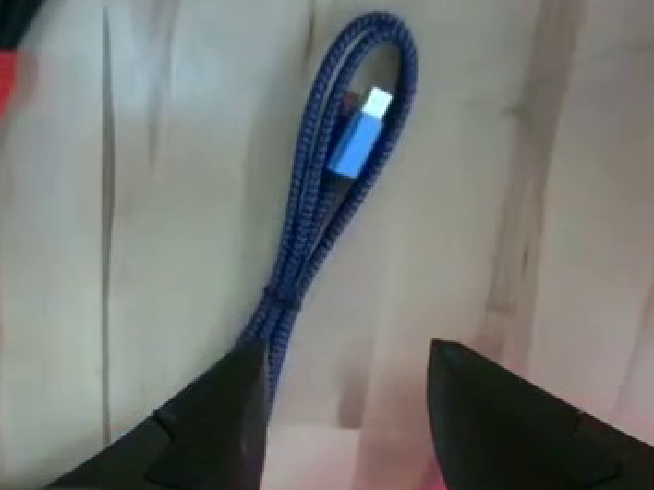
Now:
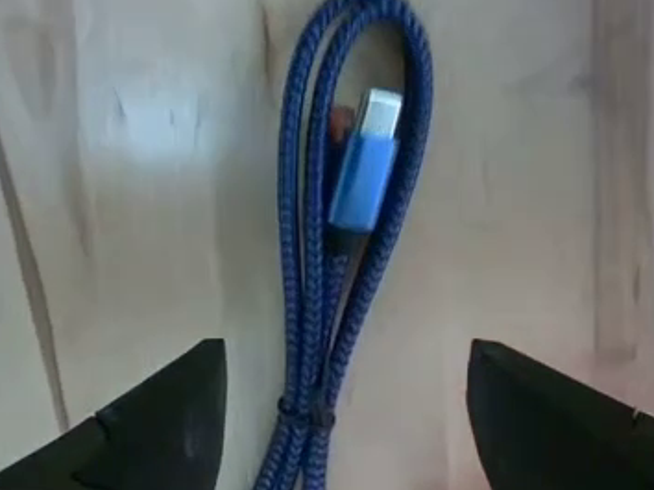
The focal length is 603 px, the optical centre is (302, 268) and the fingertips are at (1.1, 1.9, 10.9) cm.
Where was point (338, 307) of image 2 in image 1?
[320, 228]
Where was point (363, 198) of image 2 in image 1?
[353, 157]
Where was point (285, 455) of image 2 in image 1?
[262, 326]
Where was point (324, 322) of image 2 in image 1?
[309, 237]
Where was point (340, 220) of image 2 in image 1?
[335, 168]
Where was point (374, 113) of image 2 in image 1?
[372, 101]
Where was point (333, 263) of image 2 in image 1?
[324, 196]
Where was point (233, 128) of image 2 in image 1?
[273, 88]
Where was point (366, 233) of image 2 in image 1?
[350, 181]
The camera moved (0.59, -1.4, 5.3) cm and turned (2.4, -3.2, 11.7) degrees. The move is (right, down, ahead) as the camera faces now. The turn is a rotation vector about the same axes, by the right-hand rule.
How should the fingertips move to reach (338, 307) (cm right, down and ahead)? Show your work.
Match in image 1: (320, 228)
Lens distortion: small
With the camera's turn undone = (320, 228) rotated by (-2.4, 3.2, -11.7) degrees = (348, 247)
Shift in y = 247 - 307 = -60 px
Pixels from centre = 247 - 268 = -21 px
Depth = (focal length × move down - pixels from centre × move ahead) / shift = (603 × (-1.4) - (-21) × 5.3) / (-60) = (-844.2 - (-111.3)) / (-60) = -732.9 / (-60) = 12.2 cm
Right of the camera = (x - centre x) × depth / focal length = (338 - 302) × 12.2 / 603 = 0.7 cm
Down from the camera = (y - centre y) × depth / focal length = (307 - 268) × 12.2 / 603 = 0.8 cm
From the fingertips = (right, down, depth) - fingertips = (0.7, 0.8, 12.2) - (1.1, 1.9, 10.9) = (-0.4, -1.1, 1.3) cm
Is that point where the fingertips would close? no
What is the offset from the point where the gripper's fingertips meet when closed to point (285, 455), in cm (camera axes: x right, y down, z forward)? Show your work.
Match in image 1: (262, 326)
Lens distortion: small
With the camera's turn undone = (262, 326) rotated by (-2.4, 3.2, -11.7) degrees = (311, 355)
Shift in y = 355 - 455 = -100 px
Pixels from centre = 355 - 268 = 87 px
Depth = (focal length × move down - pixels from centre × move ahead) / shift = (603 × (-1.4) - 87 × 5.3) / (-100) = (-844.2 - 461.1) / (-100) = -1305.3 / (-100) = 13.1 cm
Right of the camera = (x - centre x) × depth / focal length = (285 - 302) × 13.1 / 603 = -0.4 cm
Down from the camera = (y - centre y) × depth / focal length = (455 - 268) × 13.1 / 603 = 4.1 cm
From the fingertips = (right, down, depth) - fingertips = (-0.4, 4.1, 13.1) - (1.1, 1.9, 10.9) = (-1.5, 2.2, 2.2) cm
Is that point where the fingertips would close? no
